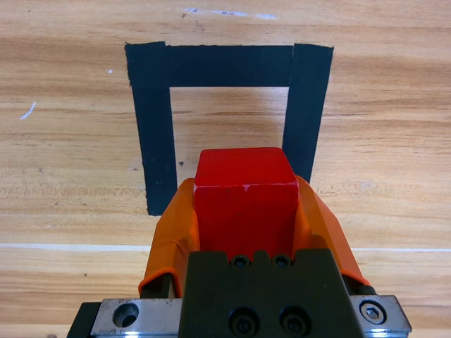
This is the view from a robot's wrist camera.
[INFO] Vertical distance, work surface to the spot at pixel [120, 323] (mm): 101
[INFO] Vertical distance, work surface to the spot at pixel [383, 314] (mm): 101
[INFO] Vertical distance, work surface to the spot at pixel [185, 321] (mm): 109
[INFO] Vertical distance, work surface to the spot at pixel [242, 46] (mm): 0
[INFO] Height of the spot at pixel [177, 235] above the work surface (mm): 71
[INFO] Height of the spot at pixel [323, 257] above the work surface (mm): 90
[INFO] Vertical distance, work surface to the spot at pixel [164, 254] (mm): 80
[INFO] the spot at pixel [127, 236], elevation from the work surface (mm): 0
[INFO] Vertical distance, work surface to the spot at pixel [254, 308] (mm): 106
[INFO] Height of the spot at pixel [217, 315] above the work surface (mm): 108
